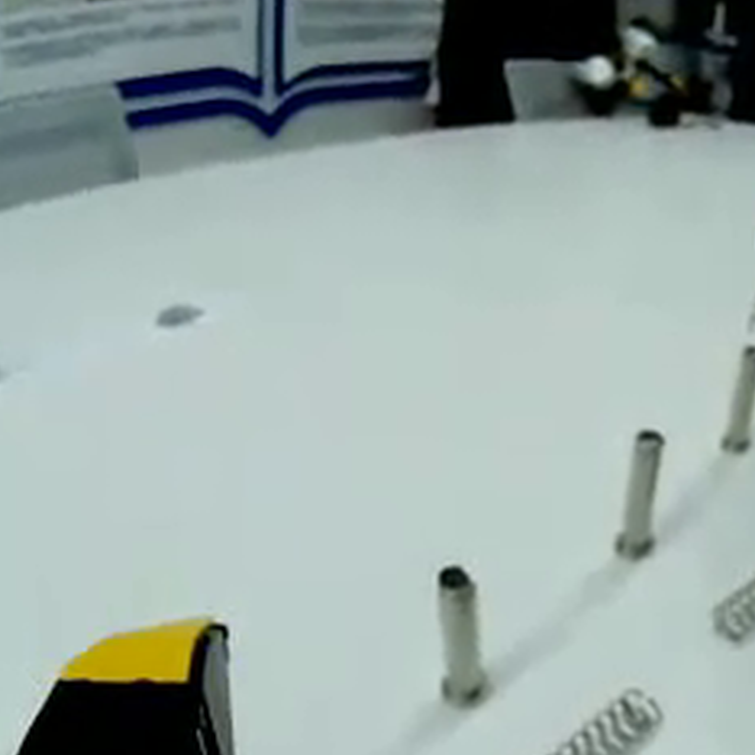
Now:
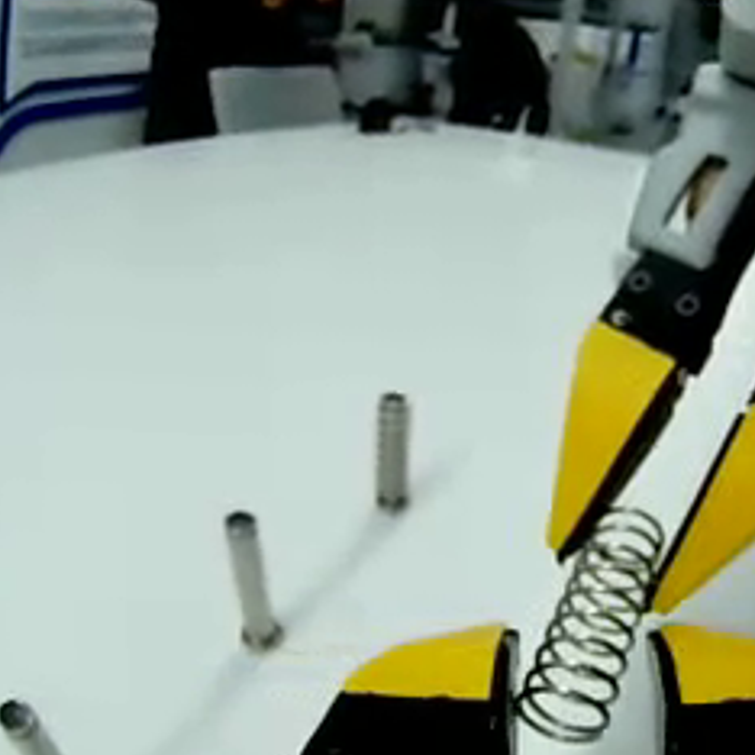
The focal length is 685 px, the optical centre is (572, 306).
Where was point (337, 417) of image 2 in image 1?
[682, 375]
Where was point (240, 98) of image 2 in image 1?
[534, 88]
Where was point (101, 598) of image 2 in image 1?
[478, 507]
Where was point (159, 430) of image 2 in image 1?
[518, 374]
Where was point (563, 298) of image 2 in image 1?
out of view
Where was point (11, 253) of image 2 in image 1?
[332, 216]
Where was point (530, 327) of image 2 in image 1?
out of view
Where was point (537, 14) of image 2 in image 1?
out of view
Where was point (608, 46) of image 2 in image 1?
out of view
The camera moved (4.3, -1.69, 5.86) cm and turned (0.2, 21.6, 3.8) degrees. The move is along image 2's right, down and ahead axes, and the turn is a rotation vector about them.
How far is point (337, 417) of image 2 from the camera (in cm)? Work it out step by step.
Same point in image 1: (682, 375)
Lens distortion: too large to triangulate
Depth ~ 37.1 cm
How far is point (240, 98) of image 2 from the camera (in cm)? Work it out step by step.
Same point in image 1: (534, 88)
Lens distortion: too large to triangulate
Depth ~ 132.7 cm
